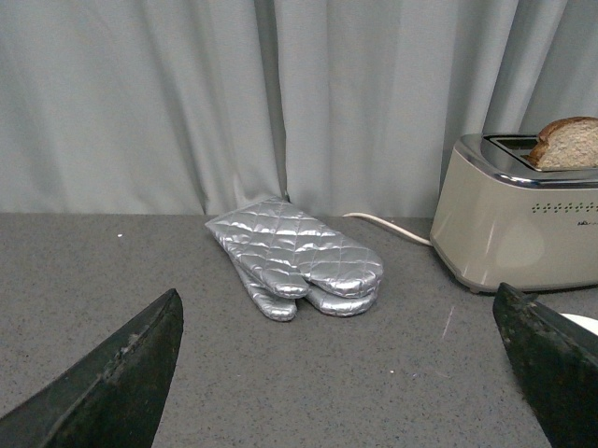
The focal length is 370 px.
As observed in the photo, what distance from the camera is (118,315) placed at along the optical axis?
0.465m

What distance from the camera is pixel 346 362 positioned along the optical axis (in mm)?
413

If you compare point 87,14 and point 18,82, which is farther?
point 18,82

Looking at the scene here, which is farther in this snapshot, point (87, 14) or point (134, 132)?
point (134, 132)

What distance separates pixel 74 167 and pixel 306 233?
0.410 meters

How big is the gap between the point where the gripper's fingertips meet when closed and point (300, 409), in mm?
308

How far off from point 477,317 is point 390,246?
0.175 m

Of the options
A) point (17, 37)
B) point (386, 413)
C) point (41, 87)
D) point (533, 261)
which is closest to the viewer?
point (386, 413)

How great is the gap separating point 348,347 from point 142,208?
452 mm

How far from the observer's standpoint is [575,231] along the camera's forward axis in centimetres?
44.5

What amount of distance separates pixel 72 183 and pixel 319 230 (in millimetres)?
435

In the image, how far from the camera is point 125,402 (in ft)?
0.234

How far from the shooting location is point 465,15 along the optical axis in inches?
19.87

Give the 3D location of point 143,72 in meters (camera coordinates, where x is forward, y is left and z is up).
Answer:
(0.539, 0.226, 0.229)

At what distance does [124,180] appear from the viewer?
63.9 cm

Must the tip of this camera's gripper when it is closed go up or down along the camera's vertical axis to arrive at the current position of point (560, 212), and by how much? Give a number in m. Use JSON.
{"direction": "up", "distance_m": 0.038}

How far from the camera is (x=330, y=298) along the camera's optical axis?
1.547ft

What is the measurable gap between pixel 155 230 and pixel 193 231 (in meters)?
0.066

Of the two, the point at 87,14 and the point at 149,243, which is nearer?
the point at 87,14

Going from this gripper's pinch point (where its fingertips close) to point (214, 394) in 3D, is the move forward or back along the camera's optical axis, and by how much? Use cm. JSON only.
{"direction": "forward", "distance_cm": 27.5}

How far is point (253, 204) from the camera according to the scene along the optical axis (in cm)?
63.9

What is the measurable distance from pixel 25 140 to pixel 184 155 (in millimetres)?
252

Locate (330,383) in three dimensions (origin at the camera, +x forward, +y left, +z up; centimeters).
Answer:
(39.1, -3.3, -16.2)

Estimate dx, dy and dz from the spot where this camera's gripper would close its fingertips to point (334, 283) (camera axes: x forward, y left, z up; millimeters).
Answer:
(364, -34, -49)

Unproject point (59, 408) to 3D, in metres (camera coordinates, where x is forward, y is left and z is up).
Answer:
(0.061, 0.039, -0.029)

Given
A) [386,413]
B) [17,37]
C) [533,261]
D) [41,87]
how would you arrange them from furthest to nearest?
[41,87]
[17,37]
[533,261]
[386,413]

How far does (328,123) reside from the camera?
582 millimetres
